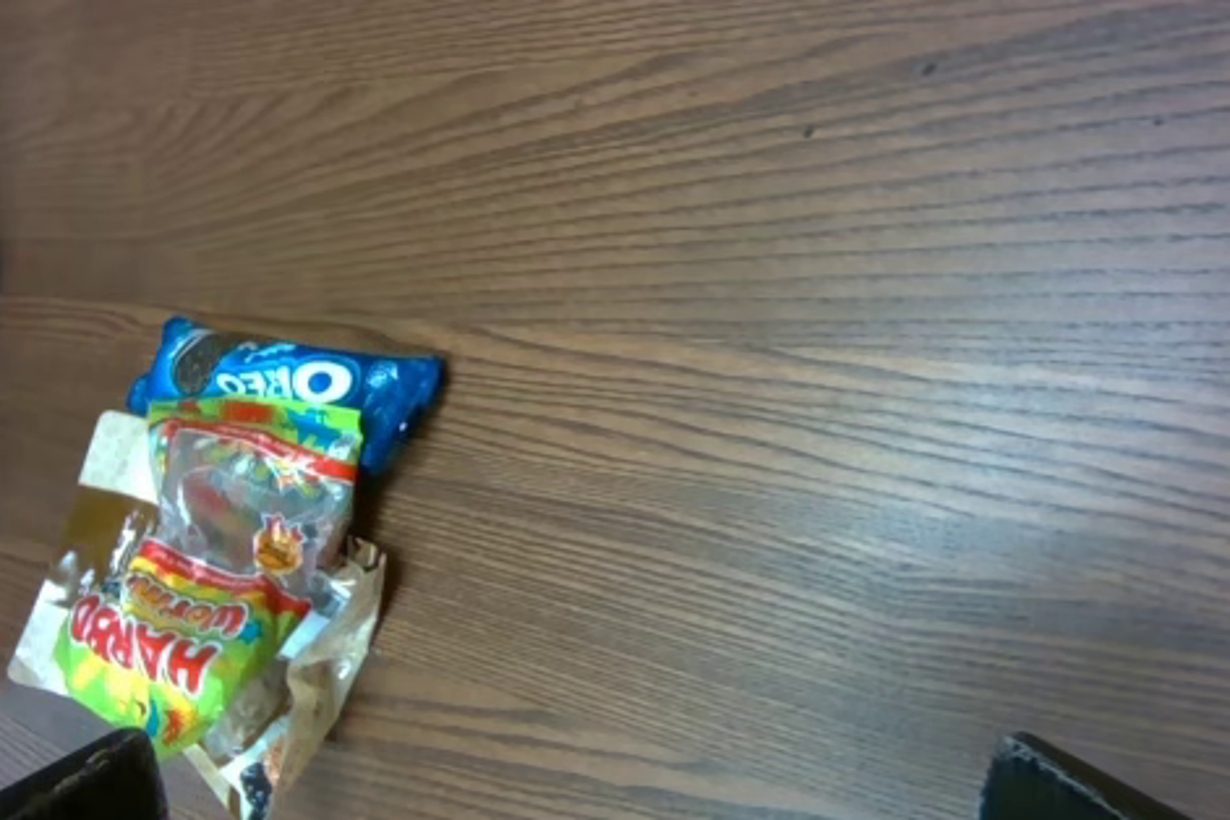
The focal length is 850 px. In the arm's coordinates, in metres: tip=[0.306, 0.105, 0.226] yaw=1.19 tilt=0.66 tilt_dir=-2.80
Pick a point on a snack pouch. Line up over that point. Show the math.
Snack pouch: pixel (212, 364)
Where the gripper would land: (870, 594)
Error right in the image ≈ -0.309 m
Error up in the image ≈ 0.102 m
Image right, in the arm's axes = (cos(yaw), sin(yaw)) = (cos(1.19), sin(1.19)) = (0.372, 0.928)
Image up, in the arm's axes = (-sin(yaw), cos(yaw)) = (-0.928, 0.372)
Move = error right × image right + error up × image up = -0.309 × (0.372, 0.928) + 0.102 × (-0.928, 0.372) = (-0.210, -0.249) m
New position = tip + move = (0.306, 0.105) + (-0.210, -0.249) = (0.096, -0.144) m
Distance to move = √((-0.210)² + (-0.249)²) = 0.326 m
Lined up before moving (within 0.02 m)? 0.326 ≥ 0.02, so no
